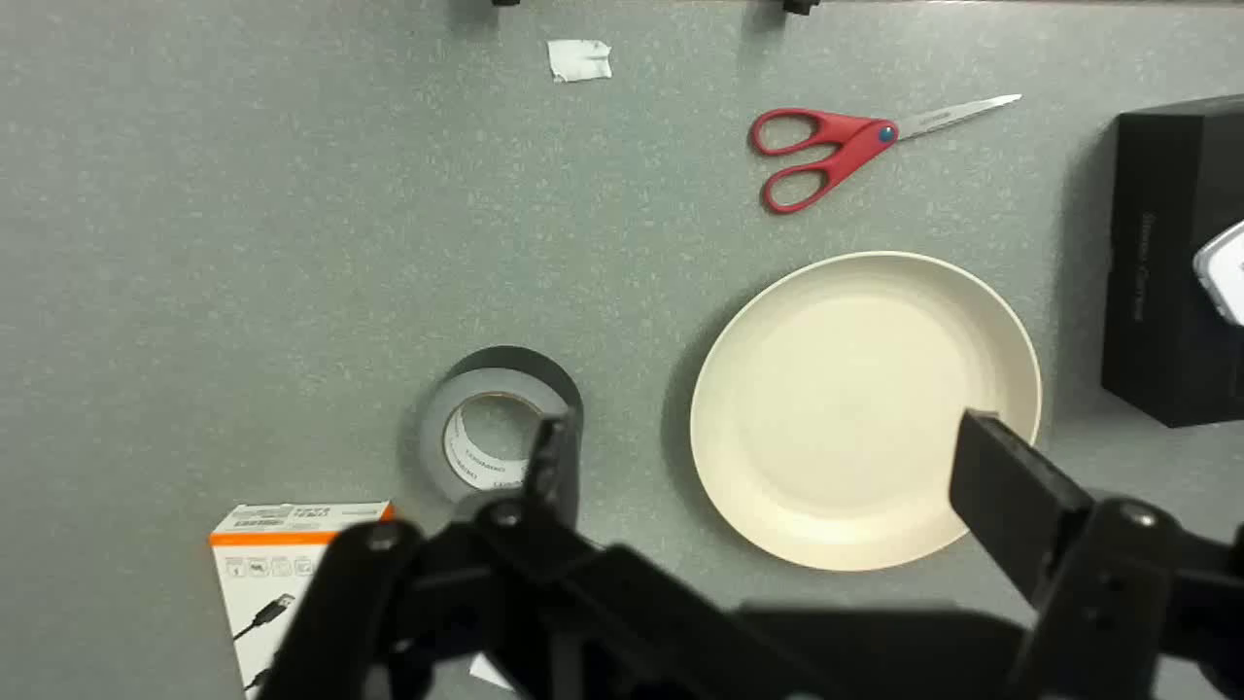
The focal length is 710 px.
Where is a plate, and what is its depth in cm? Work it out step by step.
Pixel: (855, 388)
Edge pixels: (757, 547), (965, 270)
Size in the image = √((965 − 757)² + (547 − 270)²) = 346 px
Actual size ≈ 25.5 cm
Depth = focal length × actual size ÷ size in the image = 710 × 25.5 ÷ 346 = 52.3 cm
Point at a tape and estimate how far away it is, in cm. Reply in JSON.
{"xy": [438, 433], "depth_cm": 50.8}
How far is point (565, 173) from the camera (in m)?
0.50
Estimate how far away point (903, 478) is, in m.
0.57
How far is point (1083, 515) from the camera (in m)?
0.12
